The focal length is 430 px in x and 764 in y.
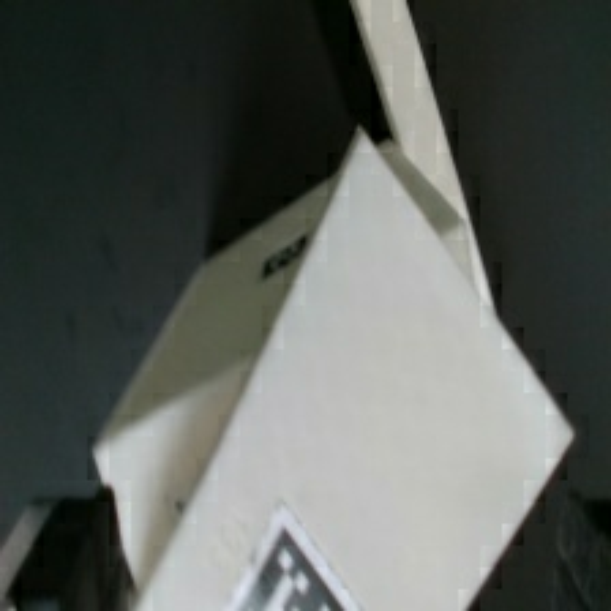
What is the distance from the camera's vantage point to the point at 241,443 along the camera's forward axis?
96 mm

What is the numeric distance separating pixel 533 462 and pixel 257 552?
0.206 ft

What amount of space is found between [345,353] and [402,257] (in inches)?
0.65

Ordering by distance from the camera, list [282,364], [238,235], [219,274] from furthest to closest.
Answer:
[238,235] → [219,274] → [282,364]

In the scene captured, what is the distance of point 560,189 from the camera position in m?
0.26

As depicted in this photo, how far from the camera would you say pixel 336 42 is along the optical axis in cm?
24.4

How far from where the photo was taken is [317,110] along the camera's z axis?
0.25m

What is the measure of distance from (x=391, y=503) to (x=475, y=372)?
25 millimetres

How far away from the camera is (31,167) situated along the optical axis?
259mm

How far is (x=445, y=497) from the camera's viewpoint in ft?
0.32

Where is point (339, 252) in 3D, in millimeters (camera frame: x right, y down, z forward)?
(6, -6, 89)

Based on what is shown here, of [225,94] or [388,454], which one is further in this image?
[225,94]

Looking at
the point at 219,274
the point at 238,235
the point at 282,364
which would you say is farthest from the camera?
the point at 238,235

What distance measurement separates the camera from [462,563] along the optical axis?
0.333 feet

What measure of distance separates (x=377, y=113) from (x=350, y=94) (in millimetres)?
17

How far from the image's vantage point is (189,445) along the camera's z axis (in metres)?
0.14

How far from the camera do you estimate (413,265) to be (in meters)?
0.09

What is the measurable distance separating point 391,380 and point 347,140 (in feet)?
0.56

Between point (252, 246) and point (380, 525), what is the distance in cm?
14.8

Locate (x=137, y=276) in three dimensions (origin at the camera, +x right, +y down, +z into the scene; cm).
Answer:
(-10.7, -0.8, 26.9)

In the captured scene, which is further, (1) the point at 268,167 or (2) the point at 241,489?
(1) the point at 268,167

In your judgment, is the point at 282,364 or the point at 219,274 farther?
the point at 219,274

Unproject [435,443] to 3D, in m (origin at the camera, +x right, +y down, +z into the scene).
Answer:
(0.028, 0.018, 0.096)
